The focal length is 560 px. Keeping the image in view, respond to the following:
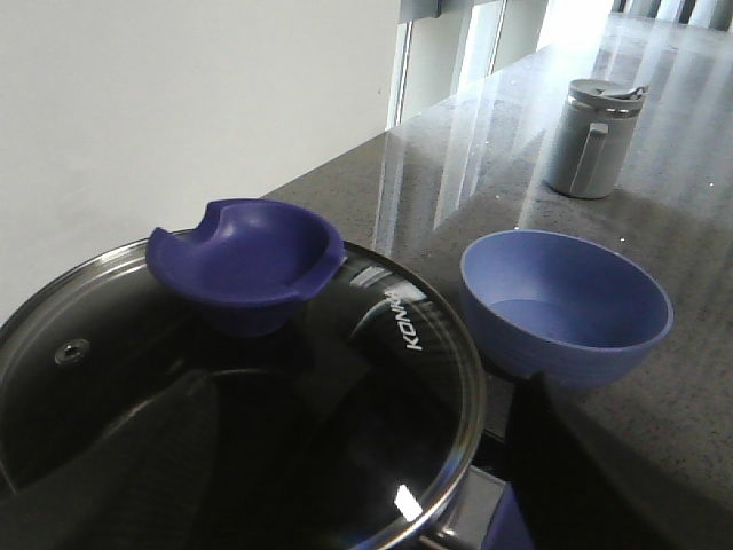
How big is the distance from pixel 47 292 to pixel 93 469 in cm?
17.0

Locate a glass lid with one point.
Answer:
(247, 389)

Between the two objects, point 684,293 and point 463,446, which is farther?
point 684,293

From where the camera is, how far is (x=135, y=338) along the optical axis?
0.668 ft

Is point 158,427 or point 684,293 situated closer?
point 158,427

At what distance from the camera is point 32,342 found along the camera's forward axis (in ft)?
0.66

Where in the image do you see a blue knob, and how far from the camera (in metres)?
(245,262), 0.193 metres

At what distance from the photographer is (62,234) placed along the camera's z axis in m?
0.42

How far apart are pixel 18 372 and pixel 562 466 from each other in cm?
17.7

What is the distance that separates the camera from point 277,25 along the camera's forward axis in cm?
53.6

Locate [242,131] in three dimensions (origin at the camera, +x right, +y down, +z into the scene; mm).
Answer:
(-120, -115, 542)

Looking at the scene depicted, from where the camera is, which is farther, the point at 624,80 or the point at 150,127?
the point at 624,80

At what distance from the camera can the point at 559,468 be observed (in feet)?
0.28

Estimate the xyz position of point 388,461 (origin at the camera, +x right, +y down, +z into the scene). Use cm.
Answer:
(0.6, 6.2, 16.8)

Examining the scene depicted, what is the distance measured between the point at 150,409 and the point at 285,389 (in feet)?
0.30

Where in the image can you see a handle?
(592,138)

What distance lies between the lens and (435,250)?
557 millimetres

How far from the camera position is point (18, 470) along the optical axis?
15.7cm

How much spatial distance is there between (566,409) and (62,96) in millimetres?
389

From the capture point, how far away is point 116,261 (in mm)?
239
